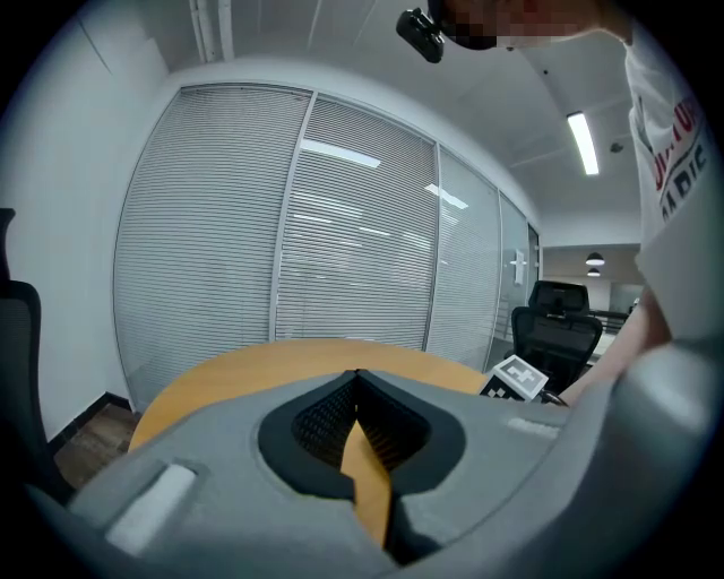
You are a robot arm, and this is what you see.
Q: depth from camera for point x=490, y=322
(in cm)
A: Approximately 166.0 cm
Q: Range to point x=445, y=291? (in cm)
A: Approximately 131.3 cm
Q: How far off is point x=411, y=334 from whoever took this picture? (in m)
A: Approximately 1.215 m
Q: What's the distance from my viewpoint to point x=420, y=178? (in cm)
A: Approximately 116.1 cm
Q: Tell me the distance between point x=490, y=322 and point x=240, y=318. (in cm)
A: Approximately 229.5 cm
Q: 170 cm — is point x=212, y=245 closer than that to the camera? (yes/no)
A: Yes
